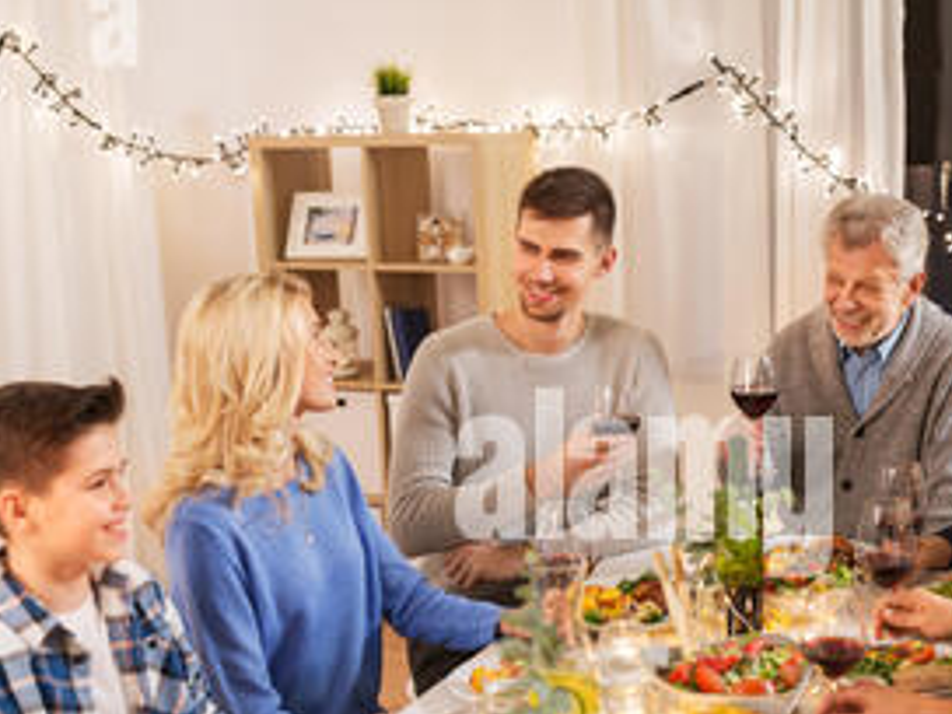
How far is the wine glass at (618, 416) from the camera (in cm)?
259.7
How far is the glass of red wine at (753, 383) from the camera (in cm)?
235.7
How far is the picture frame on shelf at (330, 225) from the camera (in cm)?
465.2
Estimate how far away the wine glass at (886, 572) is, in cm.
205.1
